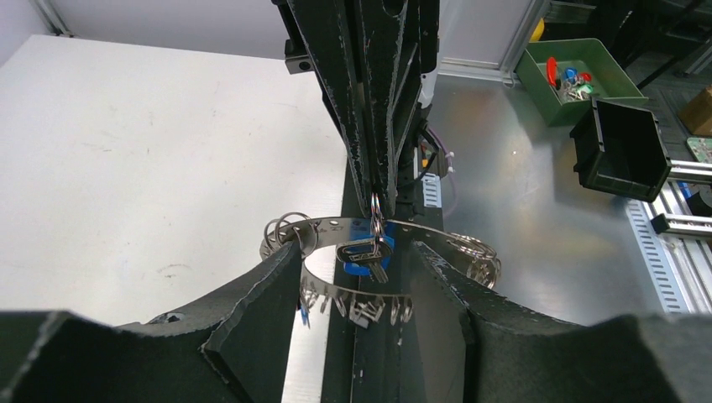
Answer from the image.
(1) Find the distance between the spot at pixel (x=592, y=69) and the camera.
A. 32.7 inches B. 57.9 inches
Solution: A
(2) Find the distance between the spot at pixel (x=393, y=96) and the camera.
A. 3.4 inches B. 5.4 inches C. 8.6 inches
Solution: B
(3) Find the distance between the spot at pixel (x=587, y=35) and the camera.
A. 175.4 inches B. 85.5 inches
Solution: B
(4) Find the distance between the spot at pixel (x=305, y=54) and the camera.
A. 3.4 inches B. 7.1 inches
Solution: B
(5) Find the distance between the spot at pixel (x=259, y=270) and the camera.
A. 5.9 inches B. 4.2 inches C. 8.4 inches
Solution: B
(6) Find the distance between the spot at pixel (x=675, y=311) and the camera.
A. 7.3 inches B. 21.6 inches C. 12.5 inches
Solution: B
